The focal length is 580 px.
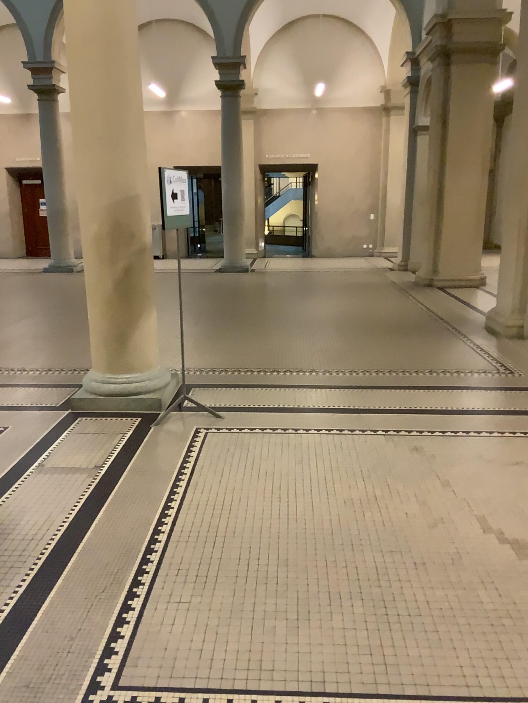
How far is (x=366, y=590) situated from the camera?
242 centimetres

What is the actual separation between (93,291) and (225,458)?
169 centimetres

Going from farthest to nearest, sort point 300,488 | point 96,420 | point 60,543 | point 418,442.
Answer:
point 96,420, point 418,442, point 300,488, point 60,543

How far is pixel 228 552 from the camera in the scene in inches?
106

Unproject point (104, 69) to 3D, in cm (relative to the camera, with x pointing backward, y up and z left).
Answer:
(-410, 194, 111)

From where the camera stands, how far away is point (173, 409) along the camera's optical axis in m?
4.46

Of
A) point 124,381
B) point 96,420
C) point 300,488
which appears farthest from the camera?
point 124,381

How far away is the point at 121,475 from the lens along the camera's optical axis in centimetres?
345

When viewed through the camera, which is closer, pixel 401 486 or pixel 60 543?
pixel 60 543

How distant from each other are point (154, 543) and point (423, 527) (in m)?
1.32

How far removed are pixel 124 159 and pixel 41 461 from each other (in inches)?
87.7

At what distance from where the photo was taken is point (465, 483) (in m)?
3.32

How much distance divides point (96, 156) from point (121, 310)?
115 centimetres

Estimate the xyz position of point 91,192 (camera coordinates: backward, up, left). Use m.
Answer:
(-4.26, 1.11, 1.26)

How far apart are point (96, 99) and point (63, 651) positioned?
3.51m

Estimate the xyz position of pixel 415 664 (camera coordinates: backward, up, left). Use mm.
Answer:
(-2041, -1124, -533)

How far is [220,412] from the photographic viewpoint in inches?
174

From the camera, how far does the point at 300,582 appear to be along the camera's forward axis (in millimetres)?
2482

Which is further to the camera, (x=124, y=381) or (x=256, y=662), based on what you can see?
(x=124, y=381)

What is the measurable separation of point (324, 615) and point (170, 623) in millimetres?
599

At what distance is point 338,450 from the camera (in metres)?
3.80

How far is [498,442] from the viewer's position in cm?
388
